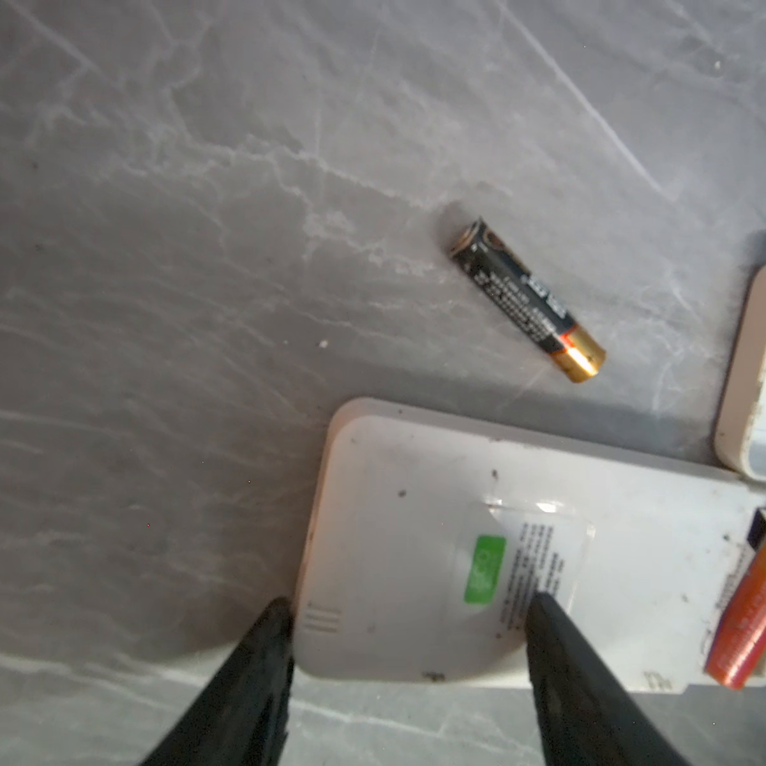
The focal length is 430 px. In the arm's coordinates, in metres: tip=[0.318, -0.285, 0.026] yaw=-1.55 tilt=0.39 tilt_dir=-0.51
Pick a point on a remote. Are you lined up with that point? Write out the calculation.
Remote: at (477, 530)
Spot straight below the gripper: (407, 624)
Error right in the image ≈ 0.013 m
Error up in the image ≈ 0.022 m
Image right, in the arm's axes = (cos(yaw), sin(yaw)) = (cos(-1.55), sin(-1.55)) = (0.021, -1.000)
Image up, in the arm's axes = (-sin(yaw), cos(yaw)) = (1.000, 0.021)
Move = error right × image right + error up × image up = 0.013 × (0.021, -1.000) + 0.022 × (1.000, 0.021) = (0.022, -0.013) m
New position = tip + move = (0.318, -0.285) + (0.022, -0.013) = (0.340, -0.298) m
Length of the move = √(0.022² + (-0.013)²) = 0.026 m
Lined up (within 0.02 m)? 0.026 ≥ 0.02, so no
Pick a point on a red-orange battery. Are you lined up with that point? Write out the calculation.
Red-orange battery: at (763, 604)
Spot straight below the gripper: (407, 624)
Error right in the image ≈ 0.090 m
Error up in the image ≈ -0.004 m
Image right, in the arm's axes = (cos(yaw), sin(yaw)) = (cos(-1.55), sin(-1.55)) = (0.021, -1.000)
Image up, in the arm's axes = (-sin(yaw), cos(yaw)) = (1.000, 0.021)
Move = error right × image right + error up × image up = 0.090 × (0.021, -1.000) + (-0.004) × (1.000, 0.021) = (-0.002, -0.090) m
New position = tip + move = (0.318, -0.285) + (-0.002, -0.090) = (0.316, -0.375) m
Length of the move = √((-0.002)² + (-0.090)²) = 0.090 m
Lined up (within 0.02 m)? 0.090 ≥ 0.02, so no
